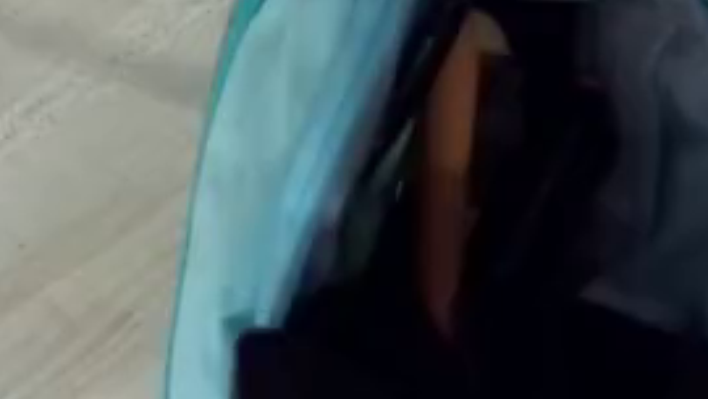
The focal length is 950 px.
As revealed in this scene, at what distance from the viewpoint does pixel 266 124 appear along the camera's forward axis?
7.05 inches

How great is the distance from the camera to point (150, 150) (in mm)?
247

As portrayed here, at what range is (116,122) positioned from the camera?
24.2 centimetres

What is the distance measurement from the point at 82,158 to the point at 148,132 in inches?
0.78

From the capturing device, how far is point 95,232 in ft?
0.85

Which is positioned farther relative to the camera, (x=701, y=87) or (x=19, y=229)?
(x=19, y=229)

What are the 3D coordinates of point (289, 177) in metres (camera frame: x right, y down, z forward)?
(-0.012, -0.004, 0.173)

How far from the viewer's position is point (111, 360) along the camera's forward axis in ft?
0.93

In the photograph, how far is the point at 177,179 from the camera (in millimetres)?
253

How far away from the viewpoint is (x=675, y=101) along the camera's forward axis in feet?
0.66

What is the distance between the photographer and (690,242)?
201mm

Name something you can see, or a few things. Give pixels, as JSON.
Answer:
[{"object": "orange pen", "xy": [452, 195]}]

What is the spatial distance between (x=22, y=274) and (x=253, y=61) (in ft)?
0.40

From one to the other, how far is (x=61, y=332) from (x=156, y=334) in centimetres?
2.9

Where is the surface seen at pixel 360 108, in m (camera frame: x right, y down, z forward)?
(0.001, -0.016, 0.171)

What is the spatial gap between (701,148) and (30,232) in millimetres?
169

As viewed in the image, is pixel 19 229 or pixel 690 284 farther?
pixel 19 229
